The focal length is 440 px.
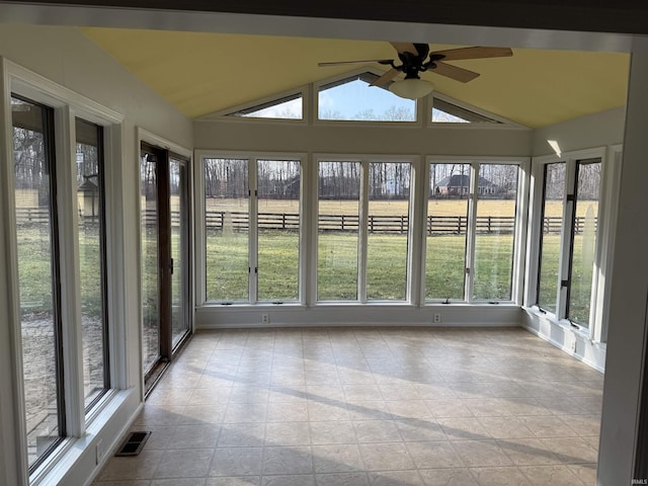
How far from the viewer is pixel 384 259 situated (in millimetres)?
5727

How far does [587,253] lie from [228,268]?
162 inches

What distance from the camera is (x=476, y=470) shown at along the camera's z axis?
8.90 ft

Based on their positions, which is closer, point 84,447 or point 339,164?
point 84,447

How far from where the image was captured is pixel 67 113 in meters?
2.33

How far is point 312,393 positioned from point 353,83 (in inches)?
144

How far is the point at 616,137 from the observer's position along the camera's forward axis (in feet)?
13.7

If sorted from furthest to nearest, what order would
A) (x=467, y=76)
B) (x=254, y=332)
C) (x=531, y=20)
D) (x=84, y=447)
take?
(x=254, y=332) > (x=467, y=76) > (x=84, y=447) > (x=531, y=20)

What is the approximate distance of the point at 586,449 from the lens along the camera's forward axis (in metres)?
2.96

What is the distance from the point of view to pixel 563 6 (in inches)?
51.8

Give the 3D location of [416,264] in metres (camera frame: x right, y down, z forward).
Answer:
(1.19, 0.28, 5.67)

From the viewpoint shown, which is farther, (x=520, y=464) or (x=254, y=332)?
(x=254, y=332)

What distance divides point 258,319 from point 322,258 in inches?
43.9

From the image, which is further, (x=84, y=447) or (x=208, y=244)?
(x=208, y=244)

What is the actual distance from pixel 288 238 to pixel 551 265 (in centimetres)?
323

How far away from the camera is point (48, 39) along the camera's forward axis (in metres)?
2.08

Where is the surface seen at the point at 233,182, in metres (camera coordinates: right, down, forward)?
(-1.12, -0.74, 5.43)

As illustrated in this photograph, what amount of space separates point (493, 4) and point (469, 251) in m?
4.74

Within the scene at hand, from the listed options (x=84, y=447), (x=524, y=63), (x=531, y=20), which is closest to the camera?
(x=531, y=20)

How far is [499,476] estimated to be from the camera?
2656 mm

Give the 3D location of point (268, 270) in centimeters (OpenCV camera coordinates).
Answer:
(-70, 35, 562)

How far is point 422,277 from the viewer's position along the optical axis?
5.71 metres

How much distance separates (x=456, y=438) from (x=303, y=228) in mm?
3134
